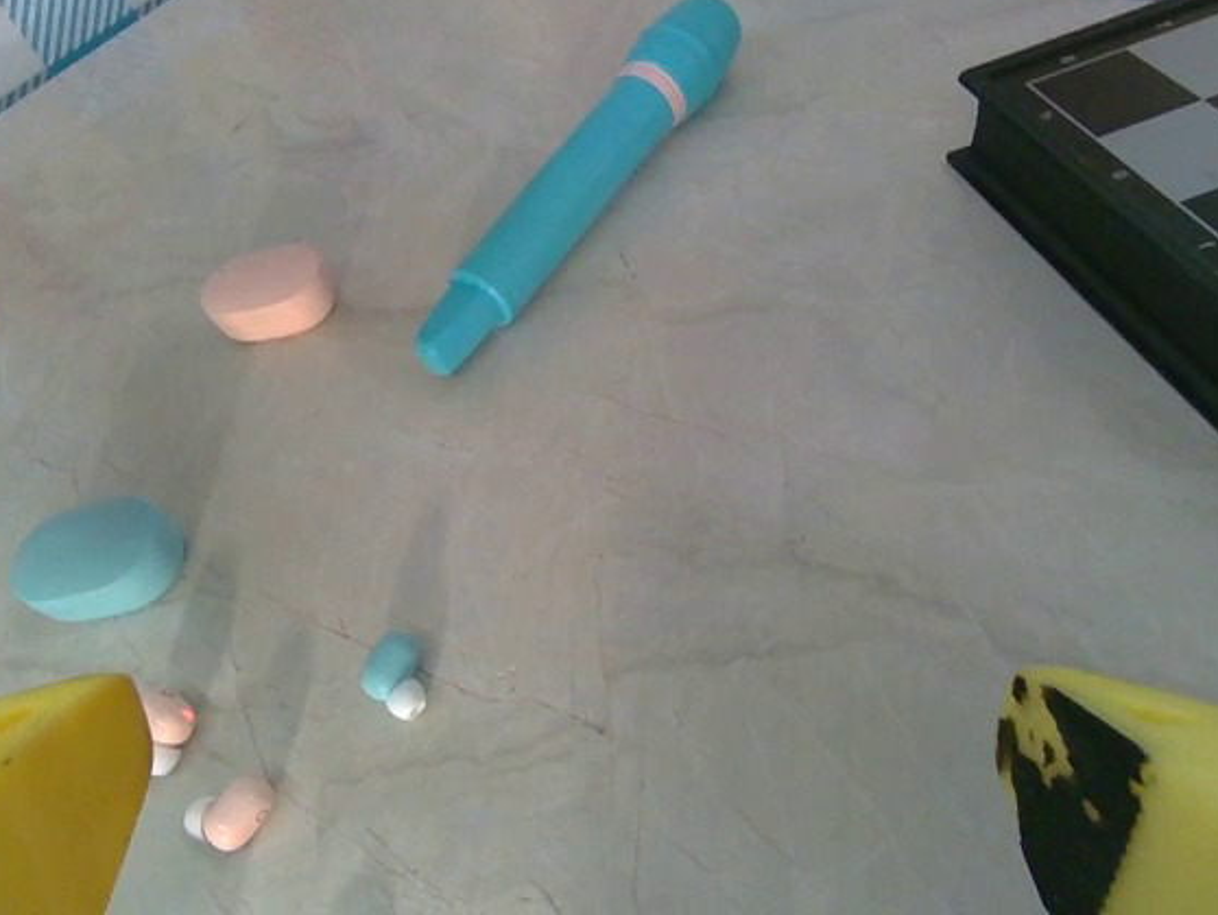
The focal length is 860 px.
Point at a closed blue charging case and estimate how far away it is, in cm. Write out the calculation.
Location: (99, 557)
Endpoints: (85, 506), (112, 616)
Span in the image = √((112 − 85)² + (616 − 506)²) = 113 px
Actual span ≈ 4.4 cm
Depth = focal length × actual span / span in the image = 860 × 4.4 / 113 = 33.5 cm
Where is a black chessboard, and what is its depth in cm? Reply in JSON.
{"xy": [1157, 129], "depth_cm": 29.8}
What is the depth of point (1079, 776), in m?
0.080
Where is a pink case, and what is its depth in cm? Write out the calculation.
Location: (269, 291)
Endpoints: (203, 311), (330, 280)
Span in the image = √((330 − 203)² + (311 − 280)²) = 131 px
Actual span ≈ 5.9 cm
Depth = focal length × actual span / span in the image = 860 × 5.9 / 131 = 38.7 cm
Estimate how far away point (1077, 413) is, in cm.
28.4
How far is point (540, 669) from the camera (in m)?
0.272
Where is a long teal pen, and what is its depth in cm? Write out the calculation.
Location: (579, 180)
Endpoints: (549, 160), (606, 211)
Span in the image = √((606 − 549)² + (211 − 160)²) = 76 px
Actual span ≈ 3.3 cm
Depth = focal length × actual span / span in the image = 860 × 3.3 / 76 = 37.3 cm
